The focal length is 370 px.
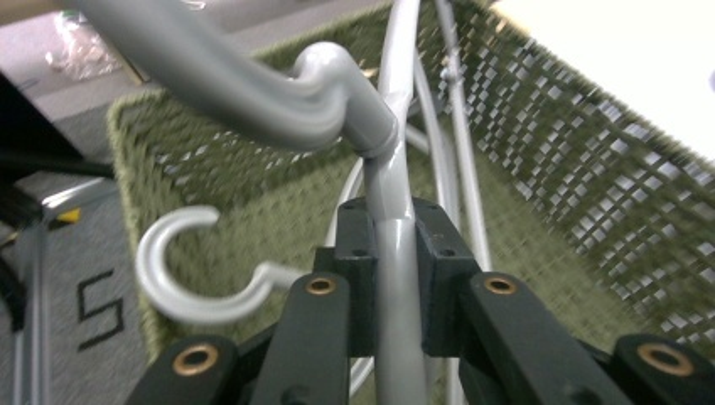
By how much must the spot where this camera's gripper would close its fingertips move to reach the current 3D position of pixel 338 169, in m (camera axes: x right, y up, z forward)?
(-0.026, 0.036, 0.205)

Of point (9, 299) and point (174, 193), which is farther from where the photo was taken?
point (9, 299)

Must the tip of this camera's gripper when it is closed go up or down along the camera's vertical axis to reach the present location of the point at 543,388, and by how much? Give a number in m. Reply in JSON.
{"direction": "down", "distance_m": 0.018}

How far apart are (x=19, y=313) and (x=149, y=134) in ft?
3.299

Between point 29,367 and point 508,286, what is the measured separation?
1.149 meters

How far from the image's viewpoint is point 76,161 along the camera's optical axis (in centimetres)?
103.8

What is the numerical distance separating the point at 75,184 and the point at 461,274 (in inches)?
52.62

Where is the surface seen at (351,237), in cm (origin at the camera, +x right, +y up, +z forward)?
(-0.1, -0.8, 8.7)

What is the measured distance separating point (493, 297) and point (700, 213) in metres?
0.177

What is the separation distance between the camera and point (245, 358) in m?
0.064

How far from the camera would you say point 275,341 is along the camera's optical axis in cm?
5.8

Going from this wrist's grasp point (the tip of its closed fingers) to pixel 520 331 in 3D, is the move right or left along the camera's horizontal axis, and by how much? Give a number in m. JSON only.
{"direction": "right", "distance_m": 0.017}

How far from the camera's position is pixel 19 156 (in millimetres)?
916

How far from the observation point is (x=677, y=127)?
328 mm

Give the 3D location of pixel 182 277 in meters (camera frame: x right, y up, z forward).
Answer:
(-0.099, -0.043, 0.207)

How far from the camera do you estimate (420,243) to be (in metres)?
0.087

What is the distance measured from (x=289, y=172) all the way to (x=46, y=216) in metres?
1.124

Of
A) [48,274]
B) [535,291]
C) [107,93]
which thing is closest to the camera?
[535,291]

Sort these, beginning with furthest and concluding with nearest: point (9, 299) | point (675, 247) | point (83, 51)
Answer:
point (83, 51)
point (9, 299)
point (675, 247)

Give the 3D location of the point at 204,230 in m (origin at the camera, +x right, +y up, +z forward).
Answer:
(-0.123, -0.022, 0.295)

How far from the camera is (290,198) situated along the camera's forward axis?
1.008 feet

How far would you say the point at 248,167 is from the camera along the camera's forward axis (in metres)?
0.301

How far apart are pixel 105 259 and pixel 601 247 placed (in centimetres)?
112.8

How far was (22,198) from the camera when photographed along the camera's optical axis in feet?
3.245

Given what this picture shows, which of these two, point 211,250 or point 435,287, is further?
point 211,250

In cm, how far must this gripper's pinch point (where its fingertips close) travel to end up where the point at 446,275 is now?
3.7

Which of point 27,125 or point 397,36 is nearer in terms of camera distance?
point 397,36
